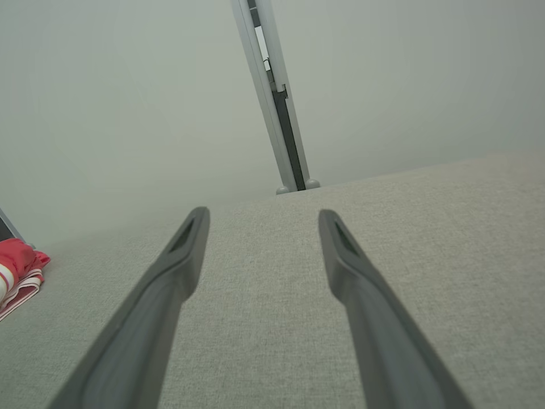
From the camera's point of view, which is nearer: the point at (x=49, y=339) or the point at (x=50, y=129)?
point at (x=49, y=339)
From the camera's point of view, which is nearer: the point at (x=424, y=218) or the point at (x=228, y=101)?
point at (x=424, y=218)
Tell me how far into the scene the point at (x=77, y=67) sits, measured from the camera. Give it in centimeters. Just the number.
67.9
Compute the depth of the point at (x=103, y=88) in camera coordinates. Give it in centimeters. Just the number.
69.8
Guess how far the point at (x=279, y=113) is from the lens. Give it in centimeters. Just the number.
70.6
